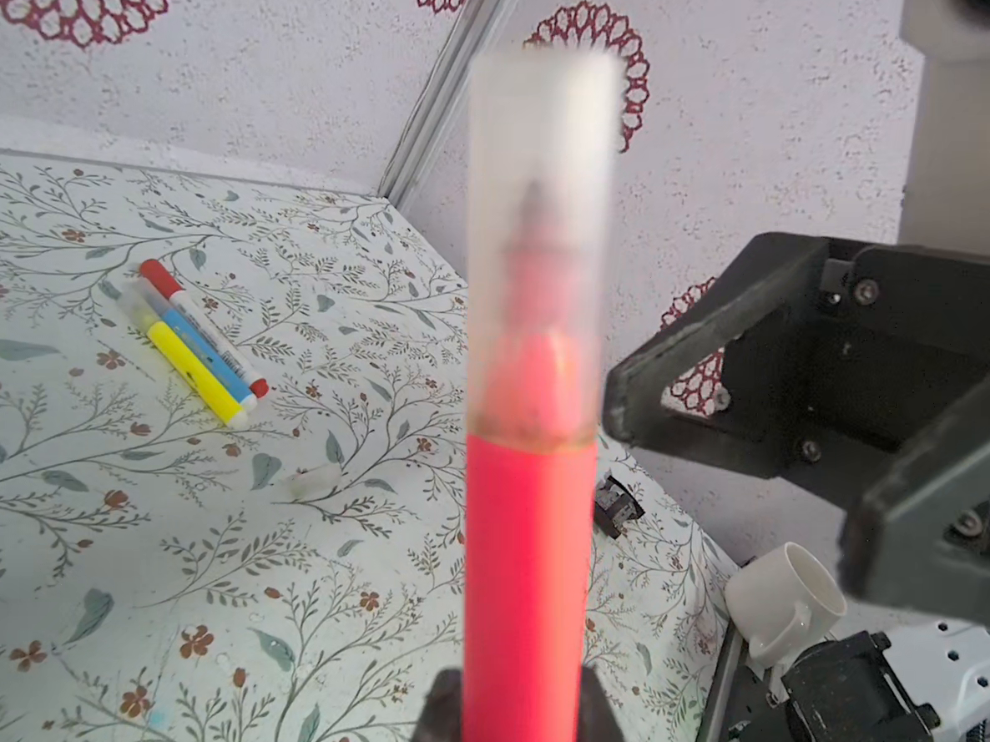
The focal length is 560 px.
Question: I want a half-size crop that excludes the white mug. Which half do I discard, left or right?
Answer: Right

Question: Counting sideways only, which of the white mug or the translucent pen cap at (542,103) sits farther from the right side of the frame?
Answer: The translucent pen cap

Question: Would the white mug take up more of the picture if it were relocated to the translucent pen cap at (542,103)'s position?
Answer: Yes

Question: Which fits the blank to make this false, closer to or farther from: 'the translucent pen cap at (542,103) is ___ the camera than the white mug'?
Answer: Farther from

Question: If this photo were flipped upside down, would the white mug appear above the translucent pen cap at (542,103)?
Answer: Yes

